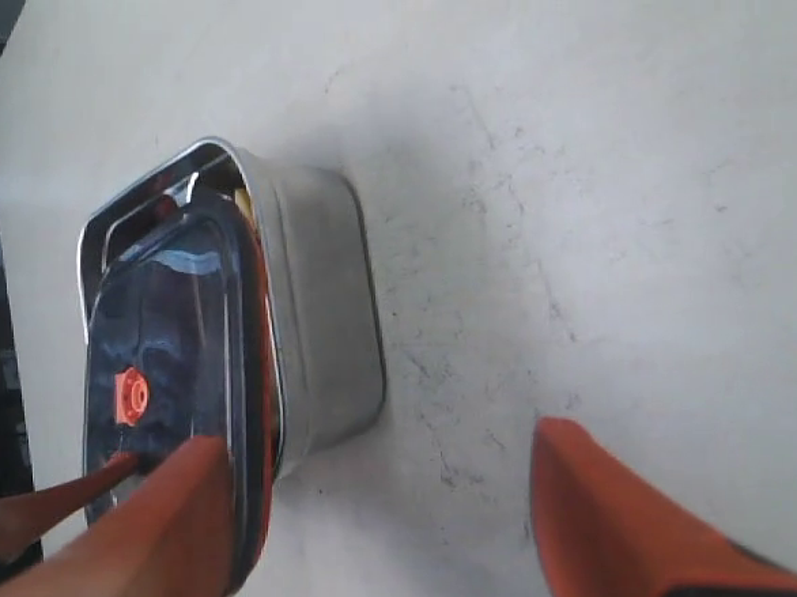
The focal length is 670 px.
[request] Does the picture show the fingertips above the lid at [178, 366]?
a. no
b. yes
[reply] a.
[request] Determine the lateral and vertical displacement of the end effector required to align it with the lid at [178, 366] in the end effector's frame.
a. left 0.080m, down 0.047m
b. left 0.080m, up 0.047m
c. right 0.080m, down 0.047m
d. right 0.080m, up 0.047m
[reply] a.
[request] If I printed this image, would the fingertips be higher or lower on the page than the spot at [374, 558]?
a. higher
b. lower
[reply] a.
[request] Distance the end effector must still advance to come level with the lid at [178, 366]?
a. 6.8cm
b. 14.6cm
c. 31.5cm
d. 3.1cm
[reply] b.
